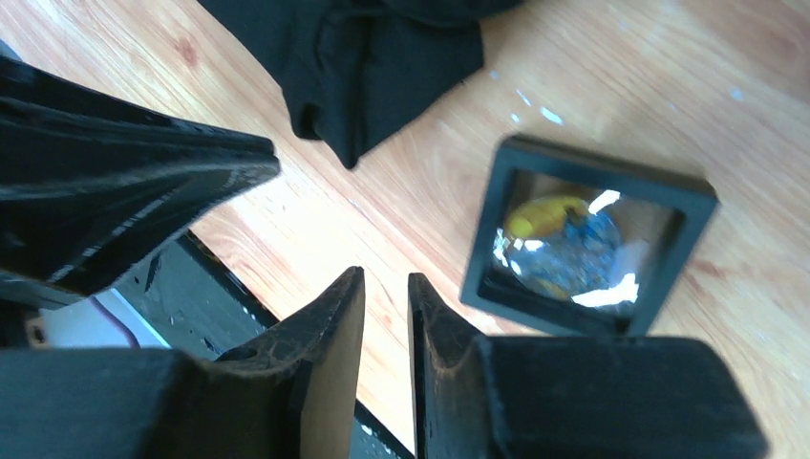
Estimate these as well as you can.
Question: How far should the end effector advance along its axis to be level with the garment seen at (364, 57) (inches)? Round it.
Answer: It's 2 in.

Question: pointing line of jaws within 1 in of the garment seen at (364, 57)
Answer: No.

